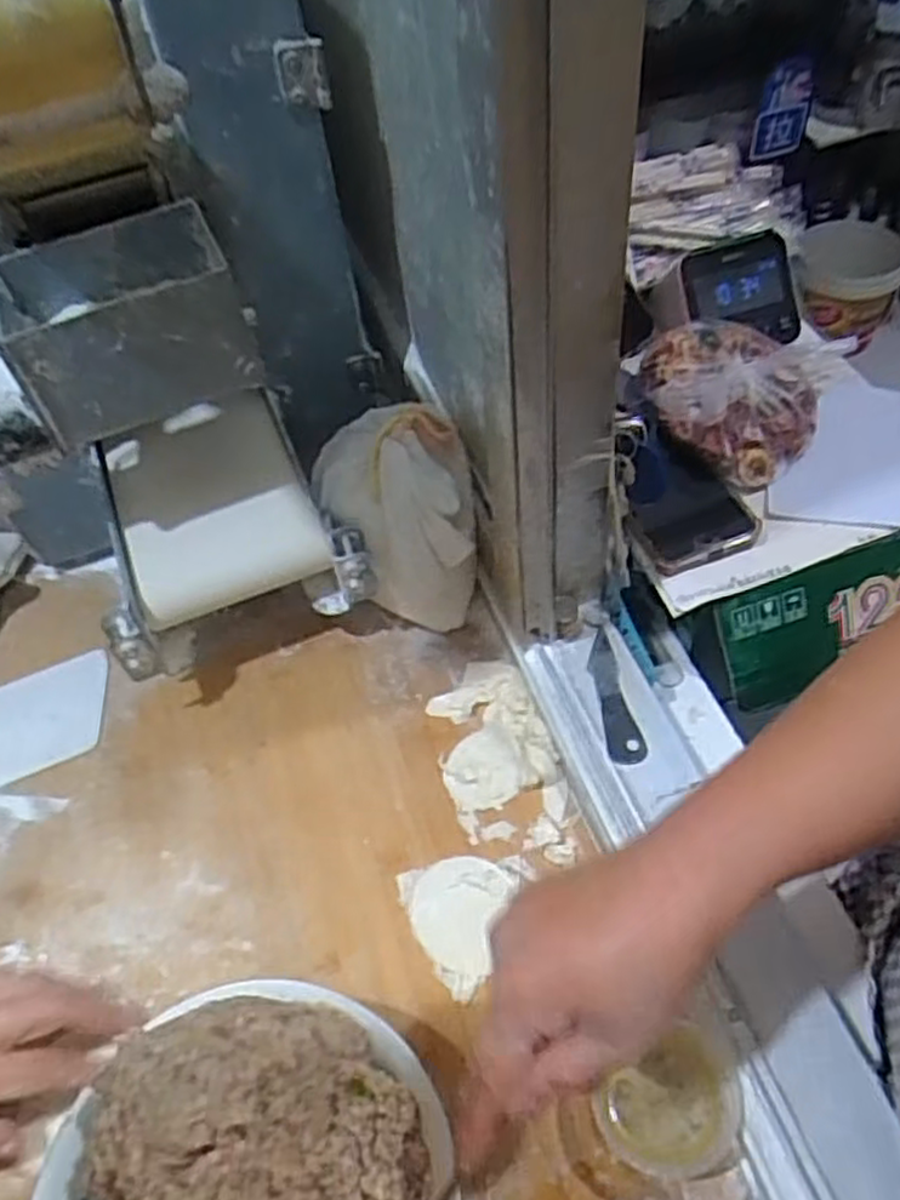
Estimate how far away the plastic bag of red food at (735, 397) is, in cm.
67.8
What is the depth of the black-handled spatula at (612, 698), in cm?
59.0
